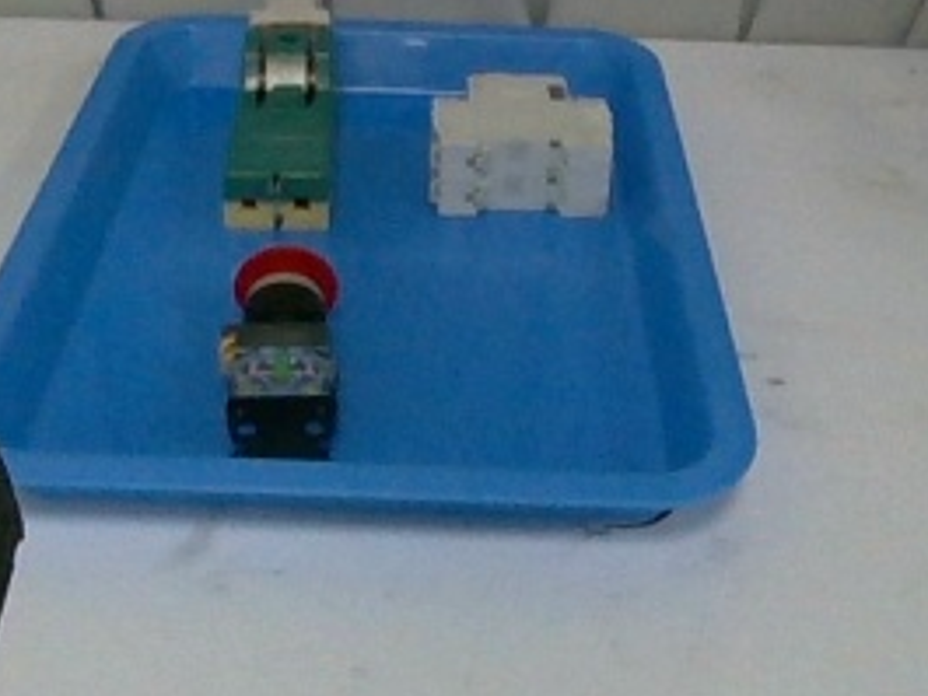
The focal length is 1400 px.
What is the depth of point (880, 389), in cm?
52.4
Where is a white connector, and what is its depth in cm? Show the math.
Location: (520, 141)
Edge pixels: (435, 145), (611, 145)
Size in pixels = 611 - 435 = 176 px
Real size ≈ 7.4 cm
Depth = focal length · real size / size in pixels = 1400 · 7.4 / 176 = 58.9 cm
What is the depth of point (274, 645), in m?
0.41
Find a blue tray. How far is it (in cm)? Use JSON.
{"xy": [537, 361], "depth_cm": 52.9}
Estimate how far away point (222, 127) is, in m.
0.67
